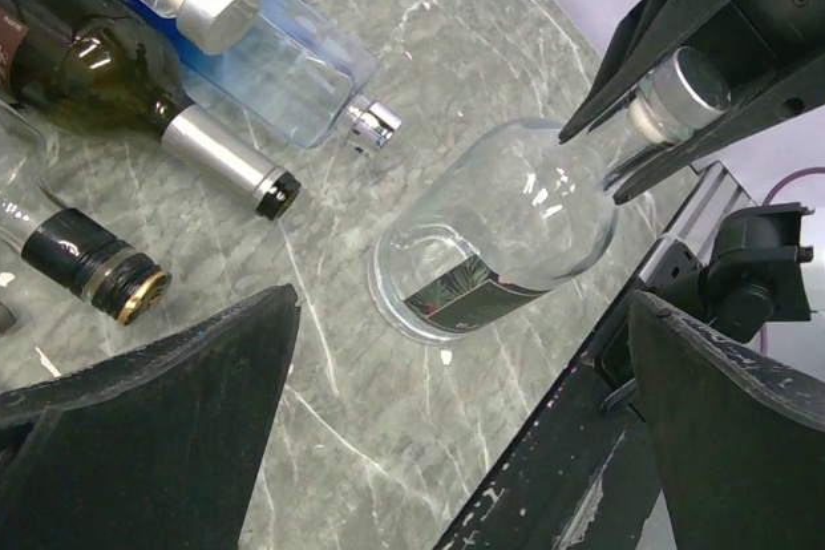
Q: Is the gap between the fingertips and the bottle near (508,230) smaller than 30 centimetres? Write 1 for yes and 0 for no.
A: 1
